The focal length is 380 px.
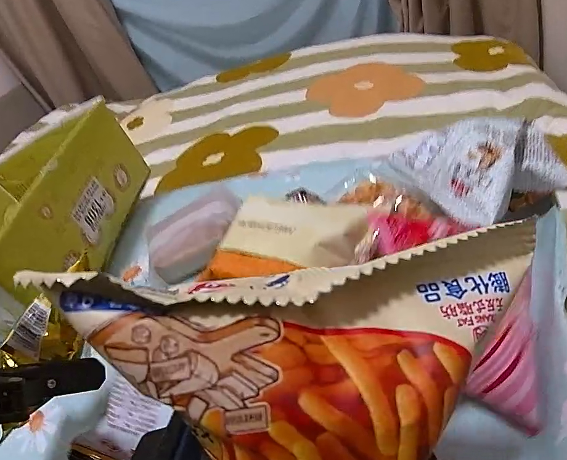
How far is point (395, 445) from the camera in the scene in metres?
0.059

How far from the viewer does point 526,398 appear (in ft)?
0.433

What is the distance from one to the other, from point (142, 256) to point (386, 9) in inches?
54.84

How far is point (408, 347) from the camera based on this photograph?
0.068 metres

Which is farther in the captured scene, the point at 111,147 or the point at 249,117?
the point at 249,117

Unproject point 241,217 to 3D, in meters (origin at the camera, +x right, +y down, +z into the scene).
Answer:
(-0.027, -0.009, 0.242)

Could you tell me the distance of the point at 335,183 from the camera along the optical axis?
33.6 centimetres

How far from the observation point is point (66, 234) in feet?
0.994

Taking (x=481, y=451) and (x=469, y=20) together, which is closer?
(x=481, y=451)

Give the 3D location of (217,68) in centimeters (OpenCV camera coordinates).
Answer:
(-27.6, -70.6, 151.5)

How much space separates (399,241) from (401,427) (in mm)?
141

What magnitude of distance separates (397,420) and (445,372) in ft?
0.046

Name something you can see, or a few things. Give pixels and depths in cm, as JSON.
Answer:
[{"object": "striped flowered blanket", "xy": [371, 86], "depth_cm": 85.6}, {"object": "fries-picture snack bag", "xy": [322, 377], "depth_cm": 6.2}]

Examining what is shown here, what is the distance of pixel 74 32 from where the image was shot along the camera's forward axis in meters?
1.319

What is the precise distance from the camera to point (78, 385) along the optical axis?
0.536 ft

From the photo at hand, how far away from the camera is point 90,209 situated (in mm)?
337

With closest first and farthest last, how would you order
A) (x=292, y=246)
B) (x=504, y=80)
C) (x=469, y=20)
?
(x=292, y=246) → (x=504, y=80) → (x=469, y=20)

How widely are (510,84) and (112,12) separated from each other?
1.500 m
